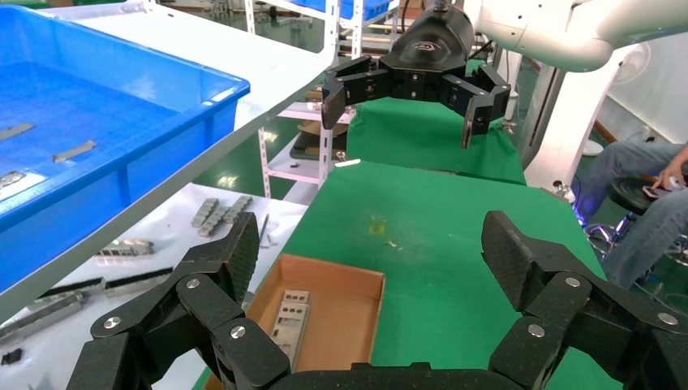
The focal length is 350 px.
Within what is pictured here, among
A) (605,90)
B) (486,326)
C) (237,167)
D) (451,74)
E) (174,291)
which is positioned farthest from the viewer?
(237,167)

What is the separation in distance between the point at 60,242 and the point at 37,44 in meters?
0.403

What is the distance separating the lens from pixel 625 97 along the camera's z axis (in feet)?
9.742

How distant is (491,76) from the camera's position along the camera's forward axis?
28.9 centimetres

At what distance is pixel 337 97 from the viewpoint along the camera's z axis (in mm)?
279

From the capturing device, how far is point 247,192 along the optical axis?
214.6 centimetres

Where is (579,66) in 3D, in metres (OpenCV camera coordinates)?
(0.350, -0.199, 0.522)

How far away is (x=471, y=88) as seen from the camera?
0.272 metres

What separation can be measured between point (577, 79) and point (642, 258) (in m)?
0.845

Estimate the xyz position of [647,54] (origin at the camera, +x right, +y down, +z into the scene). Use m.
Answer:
(2.247, -1.072, 2.598)

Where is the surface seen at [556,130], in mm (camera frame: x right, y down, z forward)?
(1049, -343, 1741)

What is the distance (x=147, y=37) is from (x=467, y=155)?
3.737 feet

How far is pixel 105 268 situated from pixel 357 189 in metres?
0.587

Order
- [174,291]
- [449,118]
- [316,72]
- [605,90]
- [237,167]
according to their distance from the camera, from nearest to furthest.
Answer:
[174,291] → [316,72] → [449,118] → [605,90] → [237,167]

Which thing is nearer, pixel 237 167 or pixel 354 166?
pixel 354 166

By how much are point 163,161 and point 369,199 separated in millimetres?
550

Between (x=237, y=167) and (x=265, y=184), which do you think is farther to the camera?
(x=237, y=167)

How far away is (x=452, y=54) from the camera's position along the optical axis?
12.51 inches

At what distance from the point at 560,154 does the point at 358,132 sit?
110.4cm

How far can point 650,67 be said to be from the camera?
269.5cm

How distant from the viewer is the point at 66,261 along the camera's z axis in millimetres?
258

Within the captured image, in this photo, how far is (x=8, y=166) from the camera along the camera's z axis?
1.067 ft

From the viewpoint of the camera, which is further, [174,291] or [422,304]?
[422,304]
